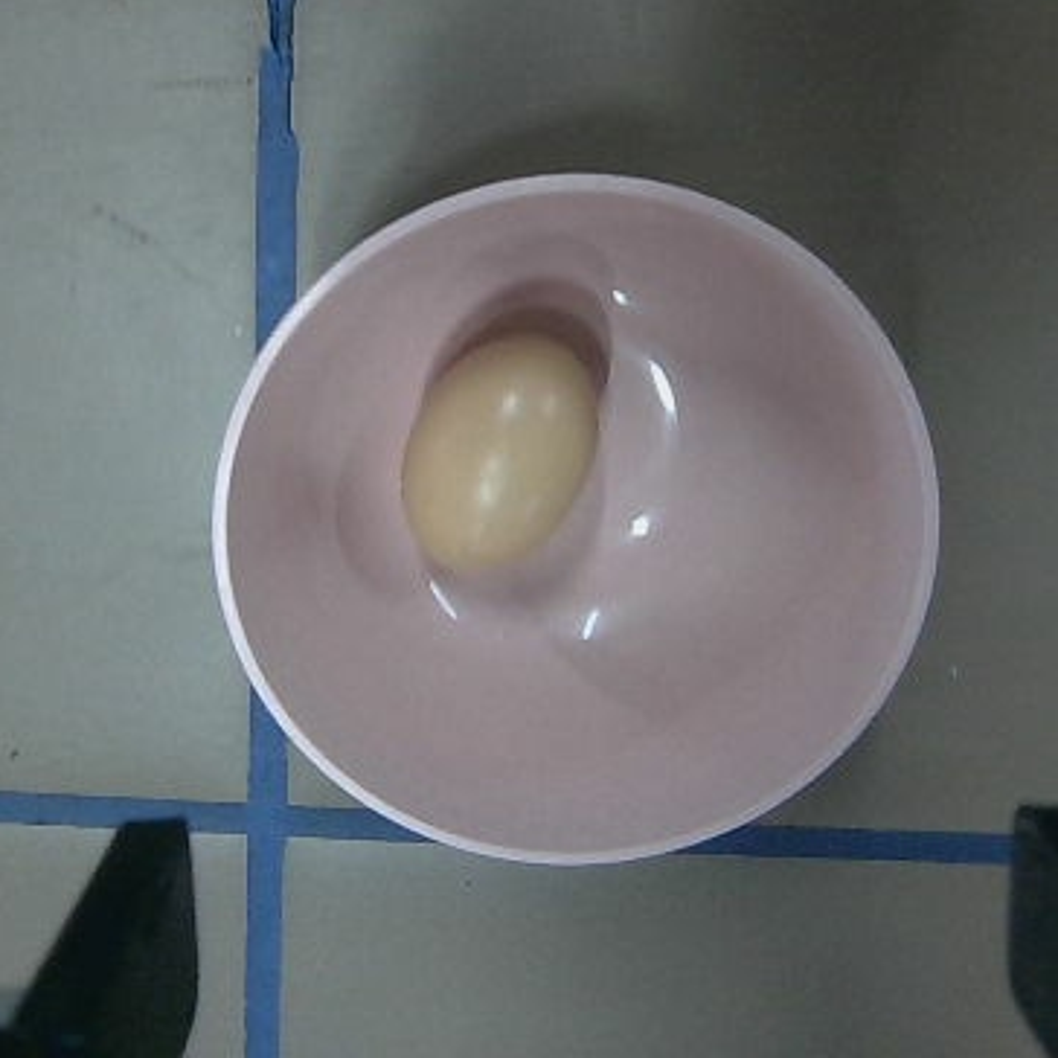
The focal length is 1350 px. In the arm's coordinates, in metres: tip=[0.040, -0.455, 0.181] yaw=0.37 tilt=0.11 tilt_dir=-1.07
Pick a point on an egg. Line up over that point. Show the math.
Egg: at (501, 440)
Going straight down, the gripper lands at: (535, 466)
Error right in the picture ≈ -0.008 m
Error up in the picture ≈ 0.006 m
Picture right, in the arm's axes = (cos(yaw), sin(yaw)) = (cos(0.37), sin(0.37)) = (0.932, 0.362)
Picture up, in the arm's axes = (-sin(yaw), cos(yaw)) = (-0.362, 0.932)
Move = error right * picture right + error up * picture up = -0.008 * (0.932, 0.362) + 0.006 * (-0.362, 0.932) = (-0.010, 0.003) m
Target = tip + move = (0.040, -0.455) + (-0.010, 0.003) = (0.030, -0.452) m
Distance to move = sqrt((-0.010)^2 + 0.003^2) = 0.010 m
Already lined up (within 0.02 m)? 0.010 < 0.02, so yes
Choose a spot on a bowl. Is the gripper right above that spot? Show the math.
Bowl: at (611, 696)
Going straight down, the gripper lands at: (535, 466)
Error right in the picture ≈ 0.018 m
Error up in the picture ≈ -0.059 m
Picture right, in the arm's axes = (cos(yaw), sin(yaw)) = (cos(0.37), sin(0.37)) = (0.932, 0.362)
Picture up, in the arm's axes = (-sin(yaw), cos(yaw)) = (-0.362, 0.932)
Move = error right * picture right + error up * picture up = 0.018 * (0.932, 0.362) + (-0.059) * (-0.362, 0.932) = (0.038, -0.048) m
Target = tip + move = (0.040, -0.455) + (0.038, -0.048) = (0.078, -0.503) m
Distance to move = sqrt(0.038^2 + (-0.048)^2) = 0.061 m
Lined up (within 0.02 m)? 0.061 >= 0.02, so no
